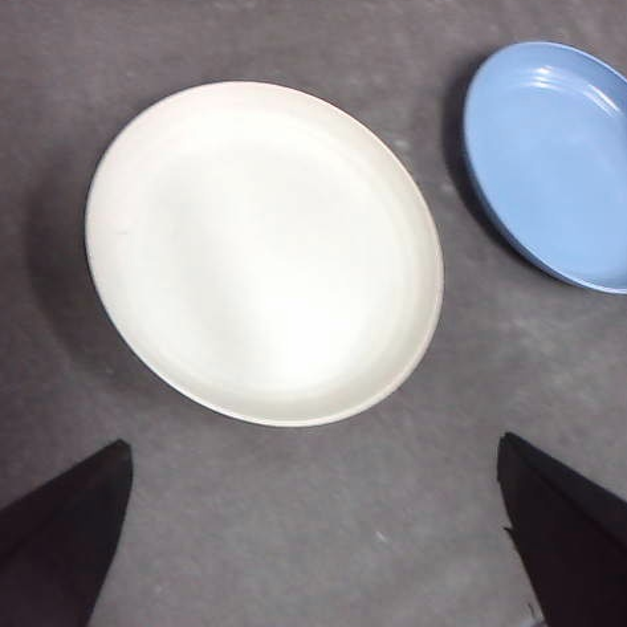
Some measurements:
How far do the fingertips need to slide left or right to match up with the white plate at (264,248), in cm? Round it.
3 centimetres left, more or less.
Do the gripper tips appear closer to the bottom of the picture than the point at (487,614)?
No.
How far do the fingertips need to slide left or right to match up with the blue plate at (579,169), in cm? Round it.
20 centimetres right, more or less.
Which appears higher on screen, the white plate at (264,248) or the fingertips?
The white plate at (264,248) is higher in the picture.
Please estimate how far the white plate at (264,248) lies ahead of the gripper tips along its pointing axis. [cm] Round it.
About 24 centimetres along the axis.
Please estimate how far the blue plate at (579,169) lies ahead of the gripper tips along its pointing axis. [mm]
I'd say 365 millimetres.
